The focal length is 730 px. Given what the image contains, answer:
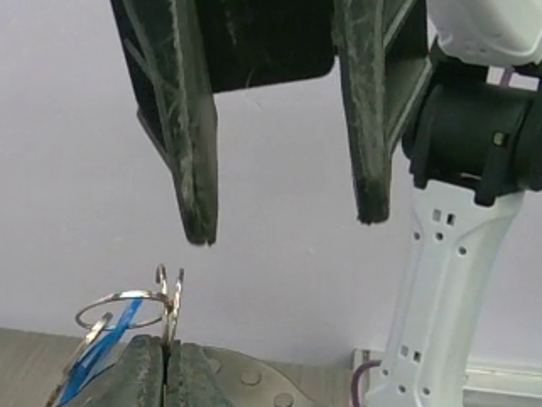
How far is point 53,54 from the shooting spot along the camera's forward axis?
82.7cm

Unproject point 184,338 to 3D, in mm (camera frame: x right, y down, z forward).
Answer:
(-114, 176, 937)

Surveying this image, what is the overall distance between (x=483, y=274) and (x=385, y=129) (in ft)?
1.27

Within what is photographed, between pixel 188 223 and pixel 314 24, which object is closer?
pixel 188 223

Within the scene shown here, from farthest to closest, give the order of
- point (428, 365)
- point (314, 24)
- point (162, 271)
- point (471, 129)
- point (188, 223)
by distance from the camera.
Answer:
point (162, 271) > point (428, 365) > point (471, 129) > point (314, 24) > point (188, 223)

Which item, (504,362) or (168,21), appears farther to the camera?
(504,362)

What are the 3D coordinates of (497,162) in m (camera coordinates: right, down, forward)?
(0.139, -0.024, 0.482)

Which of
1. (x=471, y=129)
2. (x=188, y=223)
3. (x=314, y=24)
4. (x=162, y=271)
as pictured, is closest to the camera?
(x=188, y=223)

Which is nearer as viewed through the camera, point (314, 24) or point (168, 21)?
point (168, 21)

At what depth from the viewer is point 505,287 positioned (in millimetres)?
870

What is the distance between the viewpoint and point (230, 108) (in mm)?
827

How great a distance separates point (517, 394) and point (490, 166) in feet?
1.56

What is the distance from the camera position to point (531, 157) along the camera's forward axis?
1.551ft

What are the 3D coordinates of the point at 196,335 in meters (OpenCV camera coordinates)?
(-0.098, 0.171, 0.934)

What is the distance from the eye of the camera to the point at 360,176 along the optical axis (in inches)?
6.18

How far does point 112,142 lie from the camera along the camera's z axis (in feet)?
2.82

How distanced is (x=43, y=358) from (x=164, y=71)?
788mm

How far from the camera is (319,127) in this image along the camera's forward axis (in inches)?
32.46

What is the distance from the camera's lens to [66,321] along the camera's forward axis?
3.131ft

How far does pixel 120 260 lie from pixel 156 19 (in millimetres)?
769

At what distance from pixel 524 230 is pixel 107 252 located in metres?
0.49

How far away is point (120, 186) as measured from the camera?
34.56 inches

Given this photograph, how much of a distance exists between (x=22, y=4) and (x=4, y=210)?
259mm
